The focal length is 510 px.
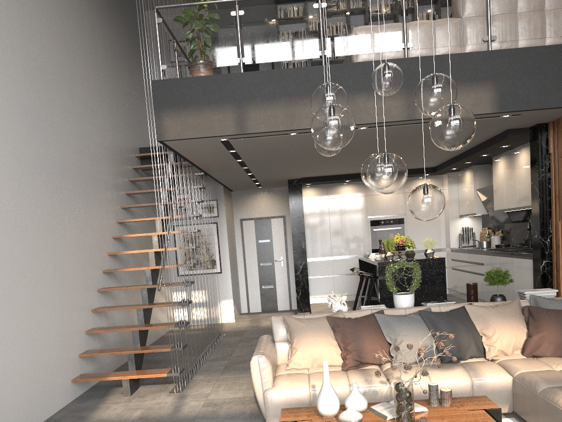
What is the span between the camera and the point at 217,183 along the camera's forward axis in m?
10.0

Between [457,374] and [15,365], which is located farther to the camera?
[15,365]

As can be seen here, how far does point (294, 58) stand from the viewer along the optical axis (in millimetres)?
5479

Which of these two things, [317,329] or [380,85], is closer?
[380,85]

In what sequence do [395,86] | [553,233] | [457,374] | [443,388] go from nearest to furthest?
[395,86]
[443,388]
[457,374]
[553,233]

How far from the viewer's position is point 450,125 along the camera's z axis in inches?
107

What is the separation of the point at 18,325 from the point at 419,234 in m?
7.46

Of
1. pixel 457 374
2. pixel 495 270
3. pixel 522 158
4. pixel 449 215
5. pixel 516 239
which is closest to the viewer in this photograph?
pixel 457 374

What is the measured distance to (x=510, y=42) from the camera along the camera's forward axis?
5.44 metres

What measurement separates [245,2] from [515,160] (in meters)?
5.81

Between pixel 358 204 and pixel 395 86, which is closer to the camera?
pixel 395 86

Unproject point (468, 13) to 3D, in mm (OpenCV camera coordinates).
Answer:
(1863, -1935, 5439)

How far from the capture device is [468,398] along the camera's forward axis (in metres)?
3.41

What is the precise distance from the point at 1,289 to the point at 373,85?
3483 millimetres

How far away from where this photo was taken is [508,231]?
8.41m

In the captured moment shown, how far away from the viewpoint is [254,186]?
10452 millimetres

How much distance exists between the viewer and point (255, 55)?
5.50 meters

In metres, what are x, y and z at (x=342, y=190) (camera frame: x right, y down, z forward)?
(1.20, -0.38, 10.05)

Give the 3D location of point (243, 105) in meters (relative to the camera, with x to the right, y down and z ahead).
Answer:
(-0.38, -1.05, 5.39)

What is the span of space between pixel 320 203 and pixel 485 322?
5.78m

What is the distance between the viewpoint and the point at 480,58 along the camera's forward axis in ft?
17.5

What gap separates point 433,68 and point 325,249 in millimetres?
5166

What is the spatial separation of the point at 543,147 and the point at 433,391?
3897mm
